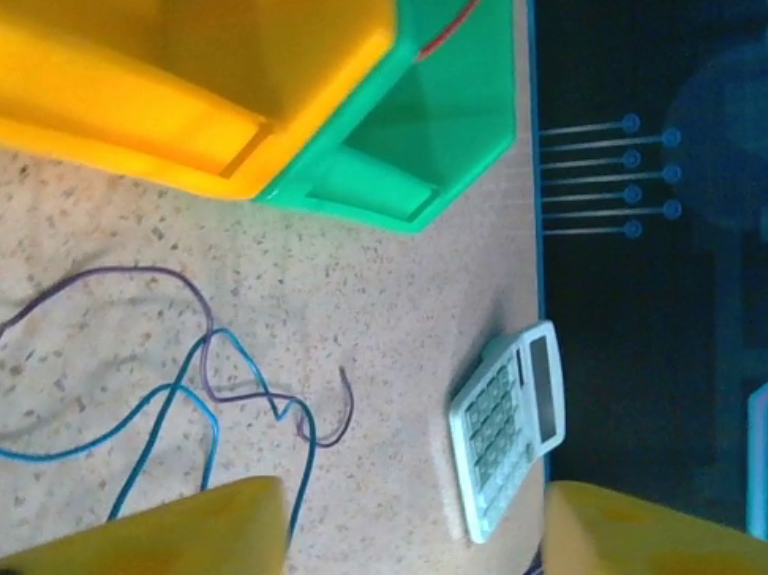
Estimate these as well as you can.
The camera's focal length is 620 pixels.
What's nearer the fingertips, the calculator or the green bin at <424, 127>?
the green bin
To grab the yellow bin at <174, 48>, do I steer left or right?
left
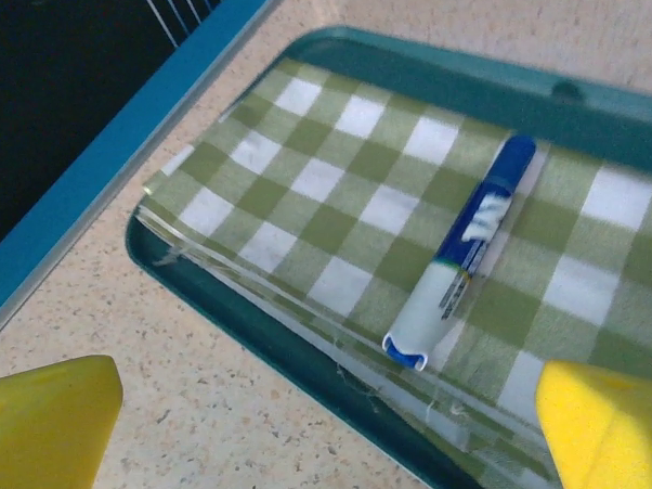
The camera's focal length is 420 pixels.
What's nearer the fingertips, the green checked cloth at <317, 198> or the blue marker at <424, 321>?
the blue marker
